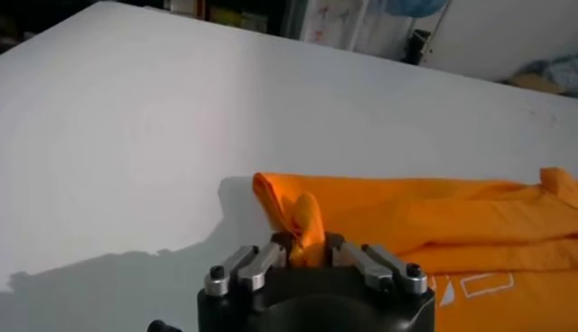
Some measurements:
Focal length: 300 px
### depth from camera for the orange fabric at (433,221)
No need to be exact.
That's 0.27 m.

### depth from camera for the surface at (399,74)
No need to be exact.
That's 0.60 m.

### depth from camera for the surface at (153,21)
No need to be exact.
That's 0.52 m.

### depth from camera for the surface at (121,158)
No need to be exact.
That's 0.26 m.

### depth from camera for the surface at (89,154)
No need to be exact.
That's 0.25 m.

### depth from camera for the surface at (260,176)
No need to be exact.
That's 0.26 m.

